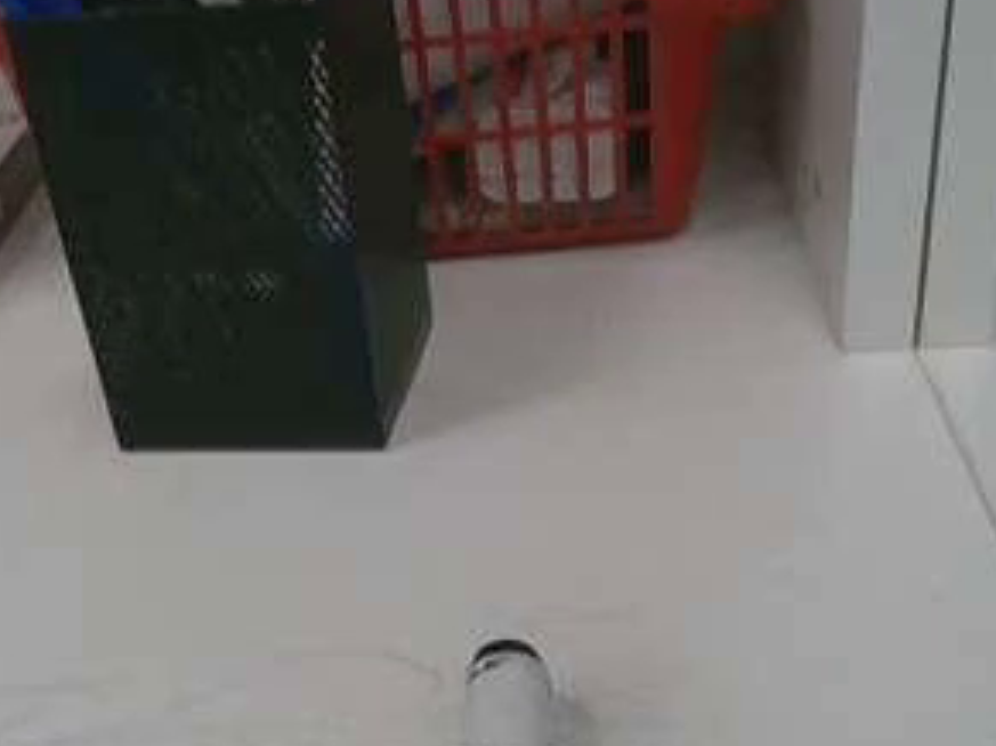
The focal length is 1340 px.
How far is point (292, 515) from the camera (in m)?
0.314
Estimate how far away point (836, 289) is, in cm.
35.4
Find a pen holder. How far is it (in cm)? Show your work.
Pixel: (227, 148)
Edges: (200, 9), (261, 446)
Size in the image = √((261 − 200)² + (446 − 9)²) = 441 px
Actual size ≈ 10.6 cm
Distance = focal length × actual size / size in the image = 1340 × 10.6 / 441 = 32.2 cm
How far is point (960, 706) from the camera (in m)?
0.241
